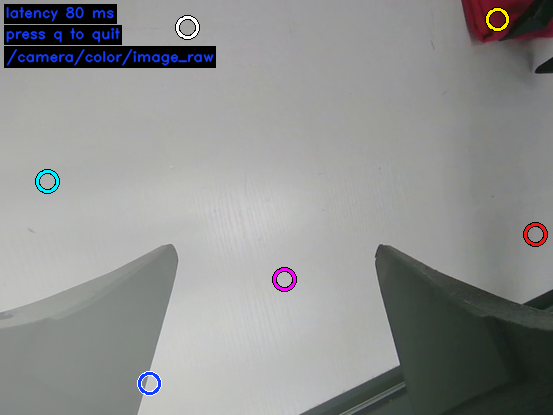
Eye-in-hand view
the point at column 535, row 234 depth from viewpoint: 55 centimetres
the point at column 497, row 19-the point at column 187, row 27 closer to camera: The point at column 187, row 27
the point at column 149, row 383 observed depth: 33 centimetres
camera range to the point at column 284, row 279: 38 centimetres
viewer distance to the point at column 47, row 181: 30 centimetres
